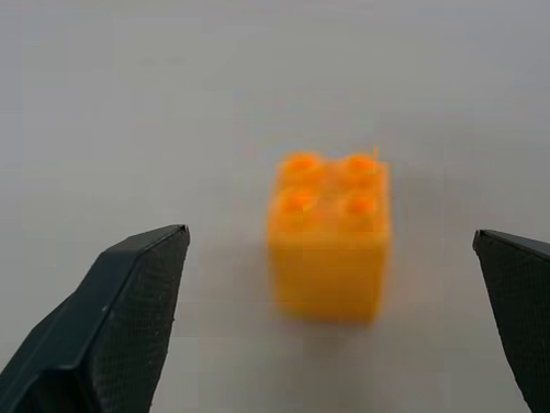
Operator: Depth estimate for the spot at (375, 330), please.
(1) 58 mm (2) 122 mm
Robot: (2)
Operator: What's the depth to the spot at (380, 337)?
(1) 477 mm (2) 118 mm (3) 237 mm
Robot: (2)
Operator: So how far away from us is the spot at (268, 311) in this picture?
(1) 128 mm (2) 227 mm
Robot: (1)
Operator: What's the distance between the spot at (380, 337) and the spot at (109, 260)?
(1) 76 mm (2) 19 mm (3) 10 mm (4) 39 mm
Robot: (1)
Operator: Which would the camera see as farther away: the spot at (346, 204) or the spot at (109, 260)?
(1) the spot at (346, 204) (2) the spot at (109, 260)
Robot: (1)
